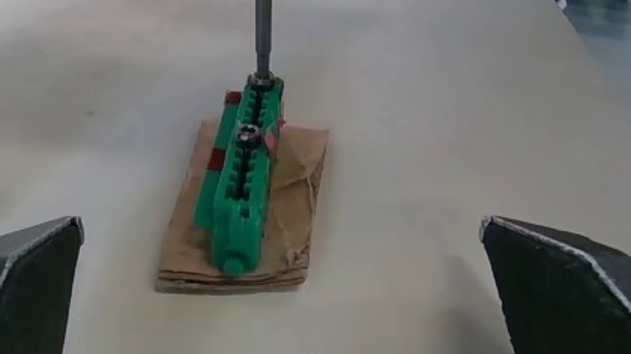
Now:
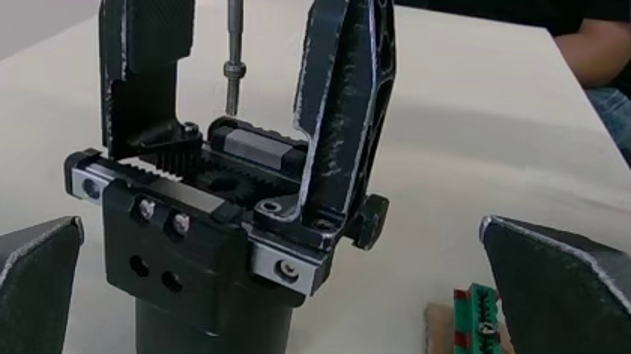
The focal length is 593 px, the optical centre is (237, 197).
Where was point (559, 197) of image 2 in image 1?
out of view
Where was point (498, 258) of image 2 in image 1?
on the gripper
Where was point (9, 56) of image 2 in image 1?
out of view
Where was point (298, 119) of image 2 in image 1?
out of view
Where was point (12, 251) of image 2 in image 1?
on the gripper
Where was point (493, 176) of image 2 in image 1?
out of view
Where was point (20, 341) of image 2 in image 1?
on the gripper
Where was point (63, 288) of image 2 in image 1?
on the gripper
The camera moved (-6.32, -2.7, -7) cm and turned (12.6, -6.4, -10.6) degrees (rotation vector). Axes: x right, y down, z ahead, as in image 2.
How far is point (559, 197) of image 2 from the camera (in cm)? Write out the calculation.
In image 1: out of view, so can't triangulate
Depth by eye ≈ 29.8 cm
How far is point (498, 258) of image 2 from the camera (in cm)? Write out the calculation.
In image 1: it moves with the camera, so can't triangulate
Depth by eye ≈ 9.8 cm
